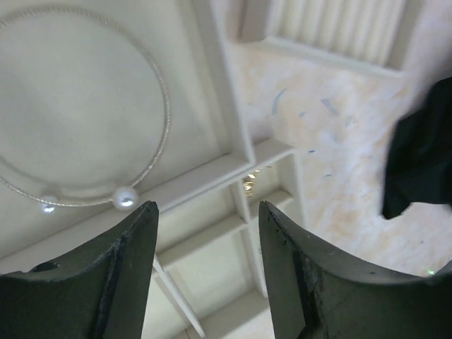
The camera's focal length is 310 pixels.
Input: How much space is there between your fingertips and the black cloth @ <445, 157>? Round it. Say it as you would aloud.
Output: ten inches
